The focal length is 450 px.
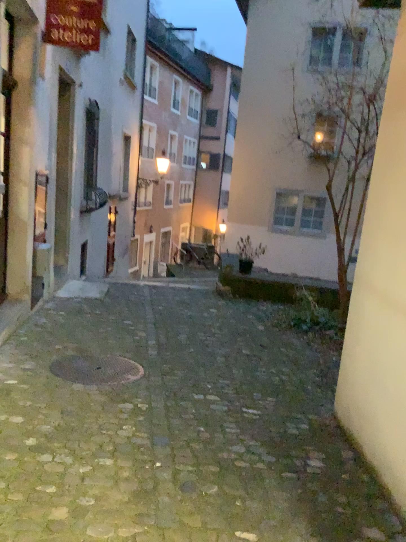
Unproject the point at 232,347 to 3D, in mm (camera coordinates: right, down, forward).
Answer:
(311, 839, 4574)

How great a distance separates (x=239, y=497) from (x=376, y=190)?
1.76 meters

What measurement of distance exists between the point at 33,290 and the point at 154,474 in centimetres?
316

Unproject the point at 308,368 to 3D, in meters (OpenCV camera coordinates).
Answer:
(0.98, 0.95, 4.10)

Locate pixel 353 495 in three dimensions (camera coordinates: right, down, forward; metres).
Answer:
(0.75, 1.14, 2.22)

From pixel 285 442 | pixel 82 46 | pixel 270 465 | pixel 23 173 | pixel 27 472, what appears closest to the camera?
pixel 27 472

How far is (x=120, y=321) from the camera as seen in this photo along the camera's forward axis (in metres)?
4.71

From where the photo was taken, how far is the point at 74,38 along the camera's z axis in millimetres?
3740

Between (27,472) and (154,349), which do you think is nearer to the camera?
(27,472)

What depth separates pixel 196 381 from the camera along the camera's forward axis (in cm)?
350

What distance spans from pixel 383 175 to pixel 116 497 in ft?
6.70

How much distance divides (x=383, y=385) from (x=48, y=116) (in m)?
4.23

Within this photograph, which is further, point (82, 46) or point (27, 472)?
point (82, 46)

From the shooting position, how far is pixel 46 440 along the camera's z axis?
2.37 metres

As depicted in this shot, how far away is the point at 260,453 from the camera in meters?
2.51

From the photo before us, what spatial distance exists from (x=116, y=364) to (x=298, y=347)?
7.14 ft

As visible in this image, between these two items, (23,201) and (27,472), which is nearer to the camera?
(27,472)

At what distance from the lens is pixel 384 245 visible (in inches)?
93.1

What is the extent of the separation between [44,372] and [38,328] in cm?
106

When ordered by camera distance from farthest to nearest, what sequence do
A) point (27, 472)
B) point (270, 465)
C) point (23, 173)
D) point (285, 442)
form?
1. point (23, 173)
2. point (285, 442)
3. point (270, 465)
4. point (27, 472)

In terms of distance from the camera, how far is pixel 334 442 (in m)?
2.76

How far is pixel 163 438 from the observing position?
8.40ft

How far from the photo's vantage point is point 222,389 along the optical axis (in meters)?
3.38
